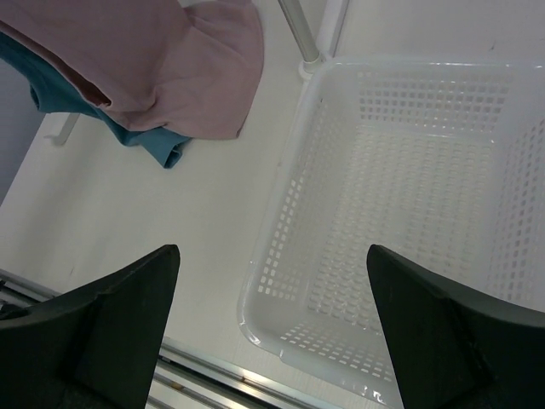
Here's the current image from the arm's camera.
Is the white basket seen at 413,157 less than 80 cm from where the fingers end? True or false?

true

